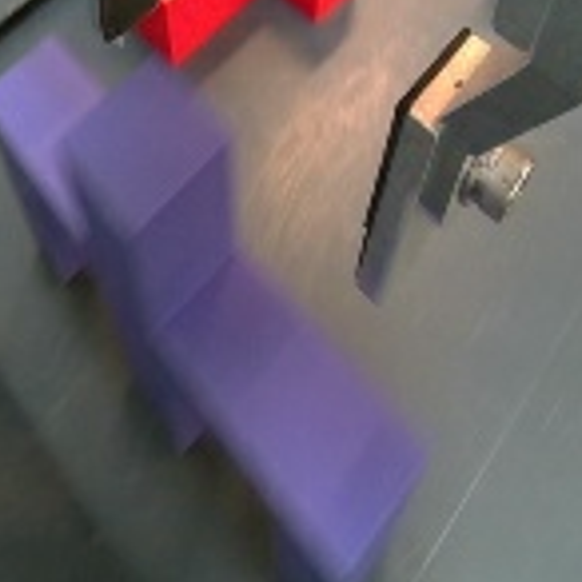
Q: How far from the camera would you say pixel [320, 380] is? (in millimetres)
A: Somewhere near 156 mm.
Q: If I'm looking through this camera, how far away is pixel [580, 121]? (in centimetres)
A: It's 28.2 cm away.
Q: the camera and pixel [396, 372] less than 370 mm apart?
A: yes
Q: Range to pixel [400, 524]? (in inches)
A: 8.4 in from the camera.
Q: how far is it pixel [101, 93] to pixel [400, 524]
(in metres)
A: I'd say 0.142 m.
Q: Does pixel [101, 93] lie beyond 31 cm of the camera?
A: no
